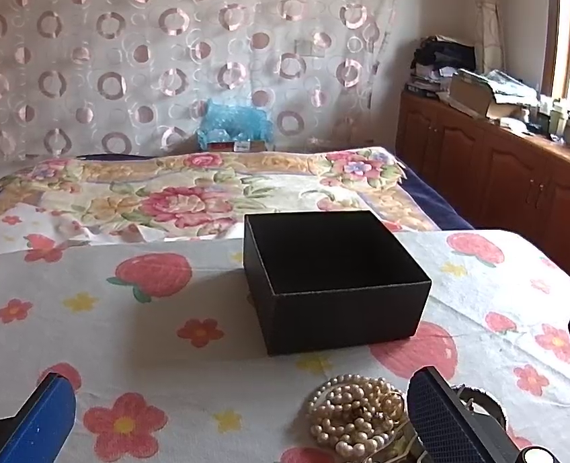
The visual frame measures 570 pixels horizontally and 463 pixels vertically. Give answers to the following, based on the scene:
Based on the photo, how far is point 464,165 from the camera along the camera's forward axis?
6.063ft

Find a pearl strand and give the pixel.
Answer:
[353,412]

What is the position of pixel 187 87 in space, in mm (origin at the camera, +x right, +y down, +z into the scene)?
(-493, -758, 2020)

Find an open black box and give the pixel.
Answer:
(335, 281)

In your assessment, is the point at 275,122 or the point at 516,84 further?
the point at 275,122

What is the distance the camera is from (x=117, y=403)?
244mm

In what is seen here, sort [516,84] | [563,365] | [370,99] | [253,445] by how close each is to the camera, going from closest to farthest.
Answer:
[253,445] < [563,365] < [516,84] < [370,99]

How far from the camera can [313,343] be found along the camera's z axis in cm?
30.3

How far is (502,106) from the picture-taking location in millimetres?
1625

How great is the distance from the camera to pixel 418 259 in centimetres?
44.9

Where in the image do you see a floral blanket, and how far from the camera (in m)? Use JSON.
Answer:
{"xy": [217, 197], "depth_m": 1.249}

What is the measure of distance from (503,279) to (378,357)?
214 millimetres

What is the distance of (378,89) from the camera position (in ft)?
7.37

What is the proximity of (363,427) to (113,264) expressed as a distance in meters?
0.29

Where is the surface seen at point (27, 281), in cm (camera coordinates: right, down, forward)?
(-25.4, 4.7, 35.1)

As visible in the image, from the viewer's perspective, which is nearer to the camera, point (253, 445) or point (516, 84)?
point (253, 445)

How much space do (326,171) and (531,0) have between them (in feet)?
5.02

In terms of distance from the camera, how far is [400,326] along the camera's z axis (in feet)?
1.04

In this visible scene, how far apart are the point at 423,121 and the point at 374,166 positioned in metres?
0.86

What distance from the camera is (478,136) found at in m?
1.72
